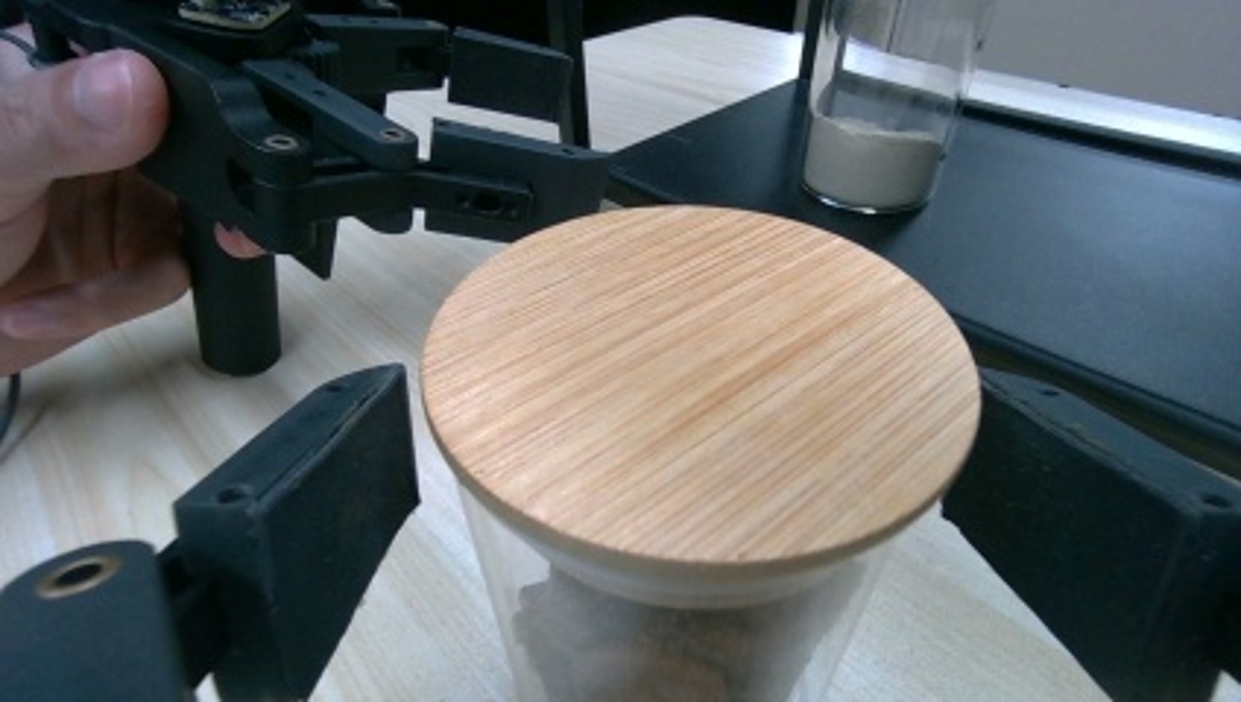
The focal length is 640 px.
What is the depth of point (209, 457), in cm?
18.1
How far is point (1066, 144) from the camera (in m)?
0.309
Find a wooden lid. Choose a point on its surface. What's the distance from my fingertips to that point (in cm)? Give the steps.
Where the fingertips would meet: pixel (669, 400), depth: about 11.2 cm
Wooden lid: pixel (700, 378), depth: about 7.3 cm
Ahead = object depth - fingertip depth = 7.3 - 11.2 = -3.9 cm
Right of the fingertips: about 0.1 cm
Down from the fingertips: about -0.5 cm
Straight-line distance = sqrt(ahead^2 + right^2 + down^2) = sqrt((-3.9)^2 + 0.1^2 + (-0.5)^2) = 3.9 cm
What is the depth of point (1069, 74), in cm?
136.3
